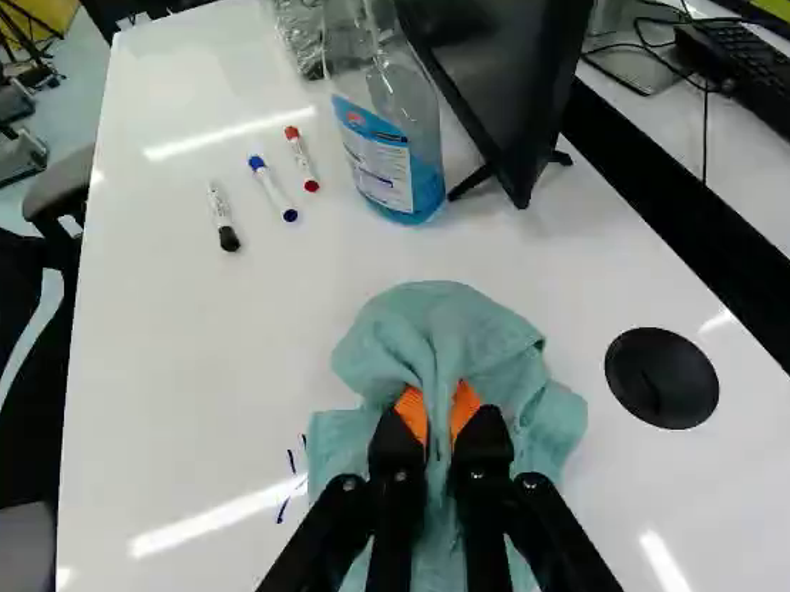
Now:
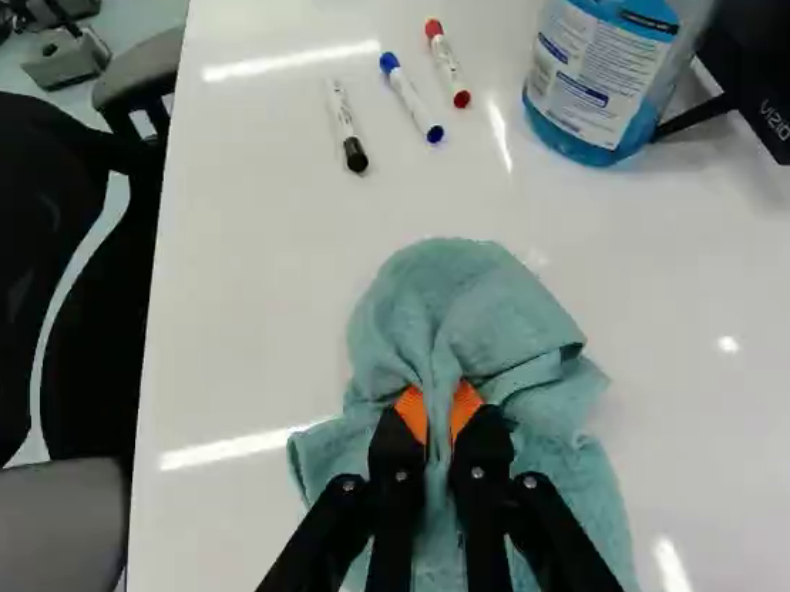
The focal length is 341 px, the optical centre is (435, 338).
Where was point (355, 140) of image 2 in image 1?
[228, 228]
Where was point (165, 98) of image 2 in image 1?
[83, 203]
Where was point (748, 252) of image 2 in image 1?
[516, 272]
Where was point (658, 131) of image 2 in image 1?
[453, 193]
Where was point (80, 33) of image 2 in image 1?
[16, 135]
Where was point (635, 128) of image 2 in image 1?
[420, 198]
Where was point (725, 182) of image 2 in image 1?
[503, 223]
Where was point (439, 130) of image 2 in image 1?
[293, 212]
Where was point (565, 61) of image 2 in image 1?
[360, 161]
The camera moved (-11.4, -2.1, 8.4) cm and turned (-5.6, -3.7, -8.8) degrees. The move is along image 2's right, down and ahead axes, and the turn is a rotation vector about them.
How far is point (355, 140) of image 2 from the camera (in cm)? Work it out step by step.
Match in image 1: (228, 228)
Lens distortion: small
Corrected for the turn = (228, 228) rotated by (5.6, 3.7, 8.8) degrees = (271, 165)
Shift in x = 271 - 355 = -84 px
Pixels from centre = 271 - 435 = -164 px
Depth = (focal length * move right - pixels from centre * move ahead) / shift = (341 * (-11.4) - (-164) * 8.4) / (-84) = (-3887.4 - (-1377.6)) / (-84) = -2509.8 / (-84) = 29.9 cm
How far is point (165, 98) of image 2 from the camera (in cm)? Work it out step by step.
Match in image 1: (83, 203)
Lens distortion: too large to triangulate
Estimated depth ~ 47.1 cm
